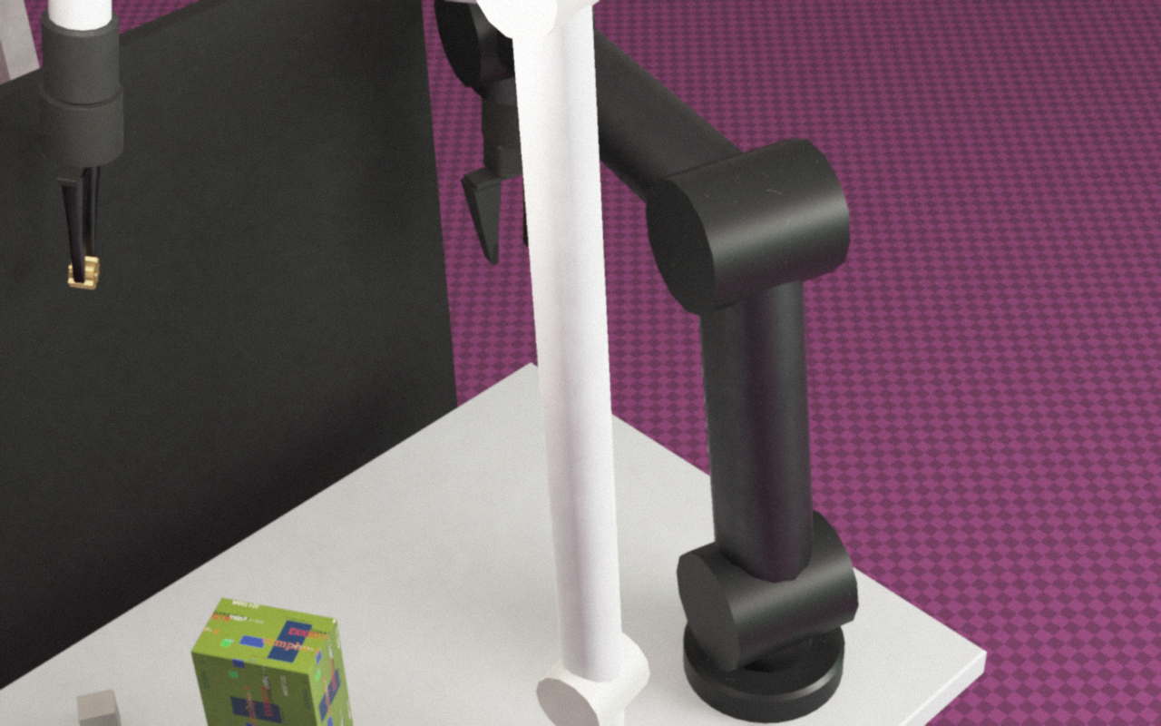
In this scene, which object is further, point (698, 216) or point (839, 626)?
point (839, 626)

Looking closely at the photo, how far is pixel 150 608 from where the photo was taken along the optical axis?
170.9 centimetres

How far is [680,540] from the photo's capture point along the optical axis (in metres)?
1.759

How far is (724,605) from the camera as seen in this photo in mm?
1518

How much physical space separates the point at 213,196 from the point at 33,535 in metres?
0.366

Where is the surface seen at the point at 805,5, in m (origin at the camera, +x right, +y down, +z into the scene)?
(0.513, -0.812, 4.272)

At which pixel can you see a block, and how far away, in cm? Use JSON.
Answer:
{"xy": [98, 709], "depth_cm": 157.1}

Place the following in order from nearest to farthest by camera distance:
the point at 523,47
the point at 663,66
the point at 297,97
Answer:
1. the point at 523,47
2. the point at 297,97
3. the point at 663,66

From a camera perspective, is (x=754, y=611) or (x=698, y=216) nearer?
(x=698, y=216)

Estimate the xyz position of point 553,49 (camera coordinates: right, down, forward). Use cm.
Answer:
(-1.6, -18.2, 109.2)

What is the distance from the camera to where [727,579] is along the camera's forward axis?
4.977 feet

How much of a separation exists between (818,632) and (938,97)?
8.422ft

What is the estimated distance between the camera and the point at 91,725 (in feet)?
5.149

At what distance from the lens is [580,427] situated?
1.268 m

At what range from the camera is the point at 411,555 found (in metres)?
1.753

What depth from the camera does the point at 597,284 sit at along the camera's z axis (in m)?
1.207

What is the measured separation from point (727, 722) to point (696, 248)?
452 millimetres

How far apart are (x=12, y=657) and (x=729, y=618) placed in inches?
29.53
